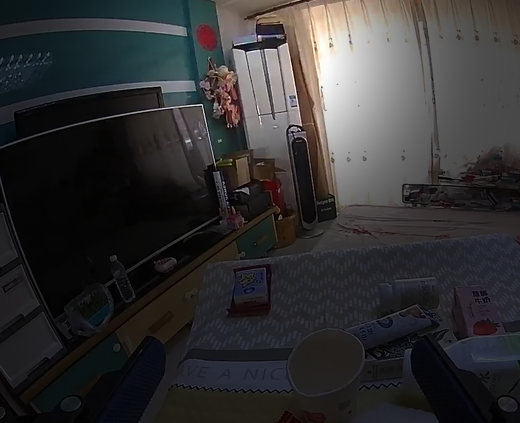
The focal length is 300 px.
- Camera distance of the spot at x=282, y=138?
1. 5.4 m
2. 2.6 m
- 2
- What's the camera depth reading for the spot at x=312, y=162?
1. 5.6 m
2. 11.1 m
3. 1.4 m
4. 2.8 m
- 4
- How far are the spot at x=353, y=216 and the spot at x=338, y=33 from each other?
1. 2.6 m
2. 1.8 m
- 2
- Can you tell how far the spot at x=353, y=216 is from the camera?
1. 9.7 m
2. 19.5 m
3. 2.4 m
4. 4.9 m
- 3
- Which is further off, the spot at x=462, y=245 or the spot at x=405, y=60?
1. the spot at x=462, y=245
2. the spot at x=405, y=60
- 2
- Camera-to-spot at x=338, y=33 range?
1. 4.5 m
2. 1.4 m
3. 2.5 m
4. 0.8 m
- 3
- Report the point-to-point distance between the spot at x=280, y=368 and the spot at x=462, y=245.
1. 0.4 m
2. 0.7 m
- 1
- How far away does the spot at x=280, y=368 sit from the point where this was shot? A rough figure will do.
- 0.3 m
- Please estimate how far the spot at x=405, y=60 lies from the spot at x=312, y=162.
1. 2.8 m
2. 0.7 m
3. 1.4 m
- 3
